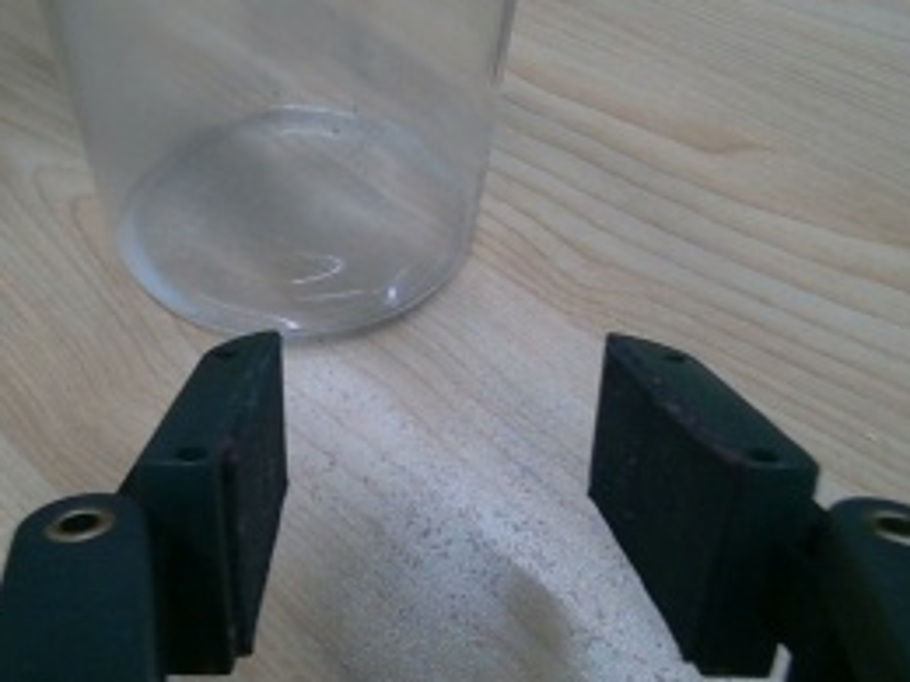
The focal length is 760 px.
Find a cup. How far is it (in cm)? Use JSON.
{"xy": [281, 71], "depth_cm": 10.2}
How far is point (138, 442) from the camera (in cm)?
13.2
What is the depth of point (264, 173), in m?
0.12
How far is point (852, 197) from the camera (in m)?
0.18
